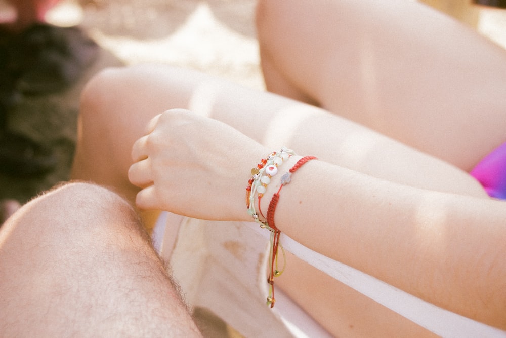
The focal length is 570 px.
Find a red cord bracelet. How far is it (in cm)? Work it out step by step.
Pixel: (273, 227)
Edges: (267, 302), (297, 161)
Apparent span = √((297 - 267)² + (302 - 161)²) = 144 px
Actual span ≈ 10.2 cm
Distance from the camera = focal length · actual span / apparent span = 570 · 10.2 / 144 = 40.4 cm
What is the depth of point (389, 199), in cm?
37.6
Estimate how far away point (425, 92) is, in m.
0.483
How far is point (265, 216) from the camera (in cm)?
40.9
